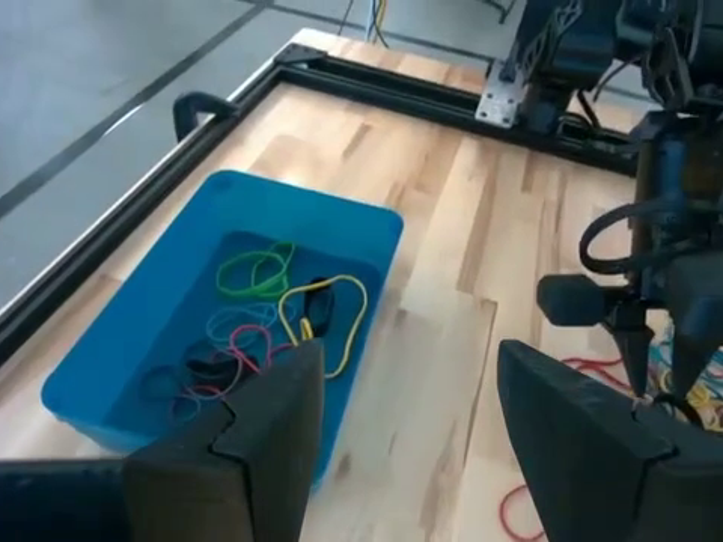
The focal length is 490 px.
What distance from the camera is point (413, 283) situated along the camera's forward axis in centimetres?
47.4

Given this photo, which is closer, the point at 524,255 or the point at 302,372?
the point at 302,372

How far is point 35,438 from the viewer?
347 mm

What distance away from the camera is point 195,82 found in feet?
7.60

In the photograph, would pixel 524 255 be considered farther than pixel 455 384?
Yes

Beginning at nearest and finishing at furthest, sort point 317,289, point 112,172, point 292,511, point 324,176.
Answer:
point 292,511 < point 317,289 < point 324,176 < point 112,172

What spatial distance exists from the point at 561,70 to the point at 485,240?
22.0 cm

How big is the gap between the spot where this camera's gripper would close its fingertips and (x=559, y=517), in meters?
0.04

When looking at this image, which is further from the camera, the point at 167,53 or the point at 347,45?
the point at 167,53

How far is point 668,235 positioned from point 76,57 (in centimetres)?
275.9

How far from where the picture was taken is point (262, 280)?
0.46 metres

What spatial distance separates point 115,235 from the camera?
46.8 cm

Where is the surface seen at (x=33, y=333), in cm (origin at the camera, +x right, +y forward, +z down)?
(-26.9, 40.1, 5.1)

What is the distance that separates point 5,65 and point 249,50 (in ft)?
3.66

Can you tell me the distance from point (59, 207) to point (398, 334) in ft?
5.55

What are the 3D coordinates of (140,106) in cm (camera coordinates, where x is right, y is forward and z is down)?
(-96.7, 214.6, -72.2)

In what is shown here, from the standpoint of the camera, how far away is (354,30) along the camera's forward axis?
2.81 meters

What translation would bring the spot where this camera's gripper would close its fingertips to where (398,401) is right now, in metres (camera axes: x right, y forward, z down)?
(0.018, 0.281, 0.085)

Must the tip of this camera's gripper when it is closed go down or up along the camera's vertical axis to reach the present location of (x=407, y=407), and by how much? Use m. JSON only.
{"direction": "down", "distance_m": 0.089}

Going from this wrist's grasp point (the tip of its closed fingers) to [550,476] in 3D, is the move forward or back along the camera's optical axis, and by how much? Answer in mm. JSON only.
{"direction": "back", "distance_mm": 28}

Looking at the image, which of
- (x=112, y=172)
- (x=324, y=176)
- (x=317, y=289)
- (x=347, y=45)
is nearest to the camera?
(x=317, y=289)

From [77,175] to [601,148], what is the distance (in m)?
1.82

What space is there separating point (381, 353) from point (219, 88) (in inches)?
86.67

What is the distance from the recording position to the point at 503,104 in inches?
26.19

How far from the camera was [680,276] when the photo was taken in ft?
1.01

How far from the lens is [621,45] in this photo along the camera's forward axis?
490 mm

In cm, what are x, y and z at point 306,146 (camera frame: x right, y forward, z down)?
(-6.8, 60.4, -15.3)
